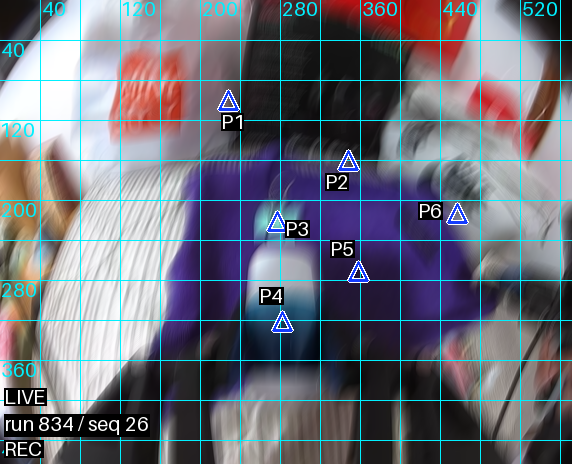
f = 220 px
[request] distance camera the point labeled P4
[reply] 89 mm
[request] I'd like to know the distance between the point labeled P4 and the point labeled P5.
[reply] 146 mm
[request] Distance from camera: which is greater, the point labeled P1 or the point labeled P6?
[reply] the point labeled P6
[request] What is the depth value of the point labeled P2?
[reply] 330 mm
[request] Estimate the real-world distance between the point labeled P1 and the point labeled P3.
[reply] 179 mm
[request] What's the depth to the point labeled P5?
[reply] 214 mm
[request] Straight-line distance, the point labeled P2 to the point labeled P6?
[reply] 205 mm
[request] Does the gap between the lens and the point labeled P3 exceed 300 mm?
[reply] nope
